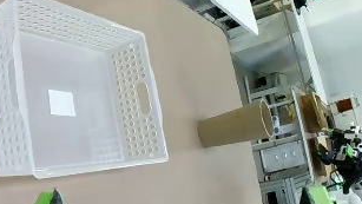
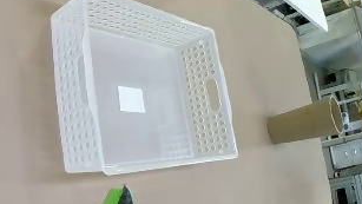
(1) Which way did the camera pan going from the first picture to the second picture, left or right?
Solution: Left.
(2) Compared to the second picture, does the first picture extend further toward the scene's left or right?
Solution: Right.
